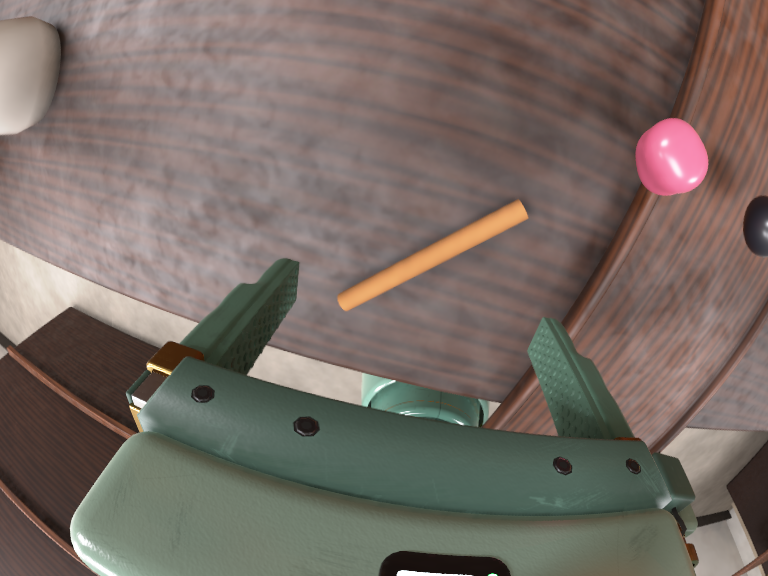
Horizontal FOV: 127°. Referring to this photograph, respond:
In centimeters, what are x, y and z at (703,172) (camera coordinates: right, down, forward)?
(18.2, -6.6, 13.1)

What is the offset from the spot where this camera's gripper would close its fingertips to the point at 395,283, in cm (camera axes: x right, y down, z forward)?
(-0.5, -1.3, 17.9)

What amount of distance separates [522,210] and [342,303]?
194mm

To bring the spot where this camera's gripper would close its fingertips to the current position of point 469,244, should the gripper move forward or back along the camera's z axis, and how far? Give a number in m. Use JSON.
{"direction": "forward", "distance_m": 0.153}

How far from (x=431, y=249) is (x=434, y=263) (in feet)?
0.044

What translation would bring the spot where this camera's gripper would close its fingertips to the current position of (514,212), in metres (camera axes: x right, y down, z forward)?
(0.099, -0.075, 0.134)

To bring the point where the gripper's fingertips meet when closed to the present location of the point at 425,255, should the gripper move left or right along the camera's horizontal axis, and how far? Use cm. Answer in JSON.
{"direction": "right", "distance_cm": 2.2}

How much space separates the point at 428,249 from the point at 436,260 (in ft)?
0.041

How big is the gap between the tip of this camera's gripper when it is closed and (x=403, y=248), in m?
0.188

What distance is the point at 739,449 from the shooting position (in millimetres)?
1461

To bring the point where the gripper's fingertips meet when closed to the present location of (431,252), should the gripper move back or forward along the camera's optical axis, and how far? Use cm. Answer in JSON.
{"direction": "forward", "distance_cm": 16.2}

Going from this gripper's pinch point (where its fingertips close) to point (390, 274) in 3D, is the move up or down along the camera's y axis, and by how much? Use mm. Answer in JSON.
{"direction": "up", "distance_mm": 22}

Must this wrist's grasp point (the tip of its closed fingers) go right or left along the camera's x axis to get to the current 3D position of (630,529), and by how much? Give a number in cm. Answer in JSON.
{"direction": "right", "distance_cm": 2.9}

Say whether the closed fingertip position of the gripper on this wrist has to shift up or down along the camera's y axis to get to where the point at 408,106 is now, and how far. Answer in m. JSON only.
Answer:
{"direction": "up", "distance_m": 0.168}

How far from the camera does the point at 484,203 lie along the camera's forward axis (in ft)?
0.999

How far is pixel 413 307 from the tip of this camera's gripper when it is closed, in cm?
20.9

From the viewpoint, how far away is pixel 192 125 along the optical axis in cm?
30.1

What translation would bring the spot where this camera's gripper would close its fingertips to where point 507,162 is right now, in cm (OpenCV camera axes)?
(9.5, -12.2, 13.3)

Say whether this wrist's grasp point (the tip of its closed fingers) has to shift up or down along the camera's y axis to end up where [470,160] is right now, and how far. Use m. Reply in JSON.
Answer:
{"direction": "up", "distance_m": 0.123}

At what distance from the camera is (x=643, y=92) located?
23.0 cm
